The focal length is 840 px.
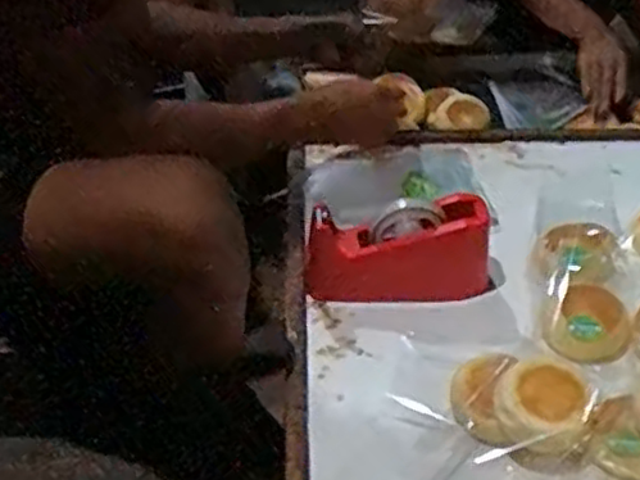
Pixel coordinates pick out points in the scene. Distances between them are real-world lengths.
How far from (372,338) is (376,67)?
0.594 metres

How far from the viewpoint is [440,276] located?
926 mm

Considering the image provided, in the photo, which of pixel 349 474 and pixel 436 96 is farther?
pixel 436 96

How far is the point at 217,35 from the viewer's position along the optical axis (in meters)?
1.236

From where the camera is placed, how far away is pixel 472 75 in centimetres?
152.8

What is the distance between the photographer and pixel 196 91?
4.190 ft

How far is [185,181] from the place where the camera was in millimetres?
692

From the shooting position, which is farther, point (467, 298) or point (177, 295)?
point (467, 298)

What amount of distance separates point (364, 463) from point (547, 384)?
0.183 m

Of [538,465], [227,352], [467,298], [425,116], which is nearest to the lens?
[538,465]

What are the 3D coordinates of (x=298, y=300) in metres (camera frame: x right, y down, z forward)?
(-0.025, 0.068, 0.941)

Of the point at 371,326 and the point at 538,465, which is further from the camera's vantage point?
the point at 371,326

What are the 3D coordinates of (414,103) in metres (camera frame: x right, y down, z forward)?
(0.161, -0.232, 1.427)

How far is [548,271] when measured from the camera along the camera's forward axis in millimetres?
933

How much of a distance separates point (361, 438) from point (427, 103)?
0.786 m

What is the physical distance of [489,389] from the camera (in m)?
0.793

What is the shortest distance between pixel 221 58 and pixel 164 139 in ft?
0.910

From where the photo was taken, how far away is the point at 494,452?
75.7cm

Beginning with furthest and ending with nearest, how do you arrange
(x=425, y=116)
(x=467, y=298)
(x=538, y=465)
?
(x=425, y=116), (x=467, y=298), (x=538, y=465)

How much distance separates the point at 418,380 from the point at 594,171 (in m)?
0.441

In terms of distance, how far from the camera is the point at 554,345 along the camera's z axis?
34.30 inches

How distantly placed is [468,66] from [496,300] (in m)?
0.706

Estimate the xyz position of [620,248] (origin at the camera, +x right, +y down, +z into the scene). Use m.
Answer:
(0.344, 0.010, 0.969)
